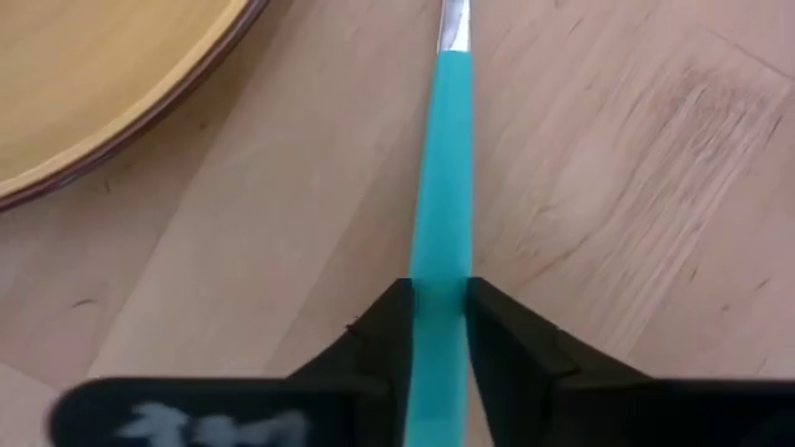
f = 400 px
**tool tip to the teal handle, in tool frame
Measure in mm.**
Right: 0 millimetres, up: 8 millimetres, back: 1 millimetre

